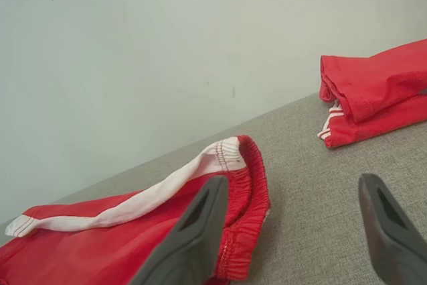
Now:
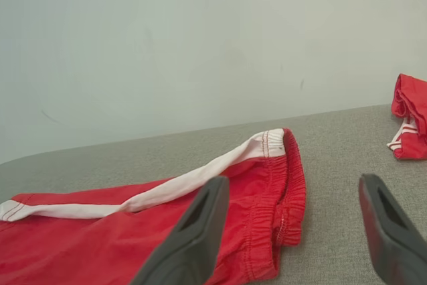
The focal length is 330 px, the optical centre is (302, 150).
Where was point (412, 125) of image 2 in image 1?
[339, 107]
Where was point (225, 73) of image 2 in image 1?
[144, 101]
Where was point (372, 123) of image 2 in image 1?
[303, 116]
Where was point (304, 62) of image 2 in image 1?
[225, 69]
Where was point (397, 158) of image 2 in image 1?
[329, 147]
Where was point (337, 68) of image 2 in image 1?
[262, 66]
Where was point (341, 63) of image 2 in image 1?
[265, 60]
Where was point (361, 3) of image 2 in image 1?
out of view
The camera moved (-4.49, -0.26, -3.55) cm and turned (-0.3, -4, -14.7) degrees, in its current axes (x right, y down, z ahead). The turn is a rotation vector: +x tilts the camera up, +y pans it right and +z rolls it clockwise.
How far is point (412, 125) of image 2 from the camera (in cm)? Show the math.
In image 1: (339, 107)
Lens distortion: small
Without the rotation = (339, 107) rotated by (0.3, 4, 14.7) degrees = (372, 119)
Shift in x = 372 - 412 = -40 px
Pixels from centre = 372 - 302 = 70 px
Depth = (focal length × move right - pixels from centre × move ahead) / shift = (330 × (-4.49) - 70 × (-3.55)) / (-40) = (-1481.7 - (-248.5)) / (-40) = -1233.2 / (-40) = 30.8 cm
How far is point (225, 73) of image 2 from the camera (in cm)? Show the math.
In image 1: (144, 101)
Lens distortion: small
Without the rotation = (144, 101) rotated by (0.3, 4, 14.7) degrees = (188, 66)
Shift in x = 188 - 225 = -37 px
Pixels from centre = 188 - 302 = -114 px
Depth = (focal length × move right - pixels from centre × move ahead) / shift = (330 × (-4.49) - (-114) × (-3.55)) / (-37) = (-1481.7 - 404.7) / (-37) = -1886.4 / (-37) = 51.0 cm
